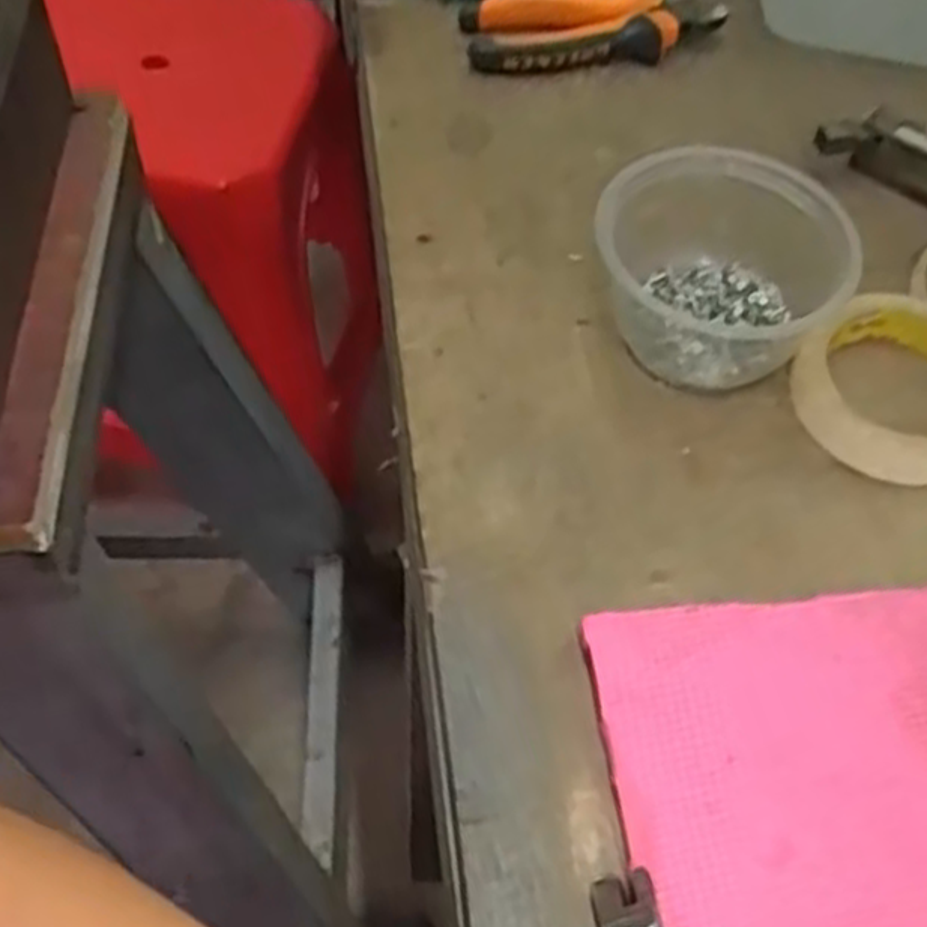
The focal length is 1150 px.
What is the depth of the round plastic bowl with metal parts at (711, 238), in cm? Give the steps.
Edges: (600, 264), (861, 264)
True size ≈ 12.0 cm
Size in the image = 861 - 600 = 261 px
Distance from the camera = focal length · true size / size in the image = 1150 · 12.0 / 261 = 52.9 cm
